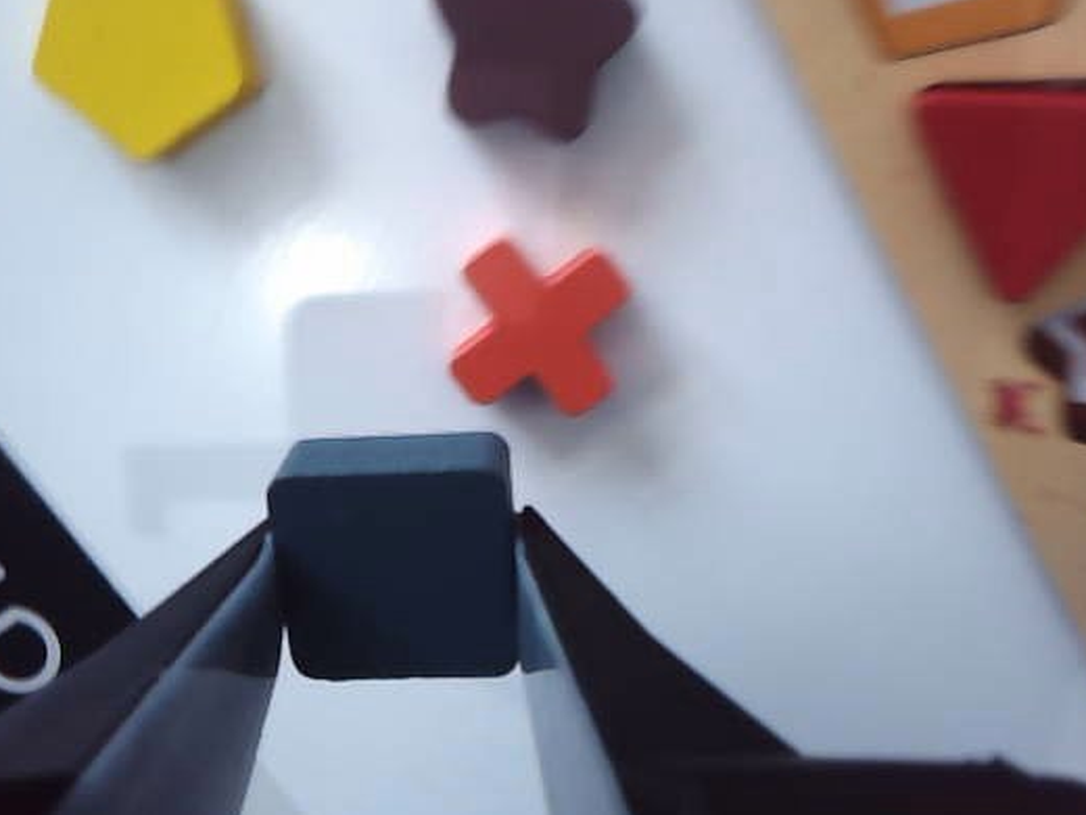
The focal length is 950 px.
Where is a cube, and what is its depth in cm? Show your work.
Position in the image: (397, 565)
Edges: (389, 435), (397, 677)
Span in the image = sqrt((397 - 389)^2 + (677 - 435)^2) = 242 px
Real span ≈ 3.0 cm
Distance from the camera = focal length * real span / span in the image = 950 * 3.0 / 242 = 11.8 cm
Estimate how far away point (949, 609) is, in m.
0.188
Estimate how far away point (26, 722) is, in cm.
7.0
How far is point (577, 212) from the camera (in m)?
0.171
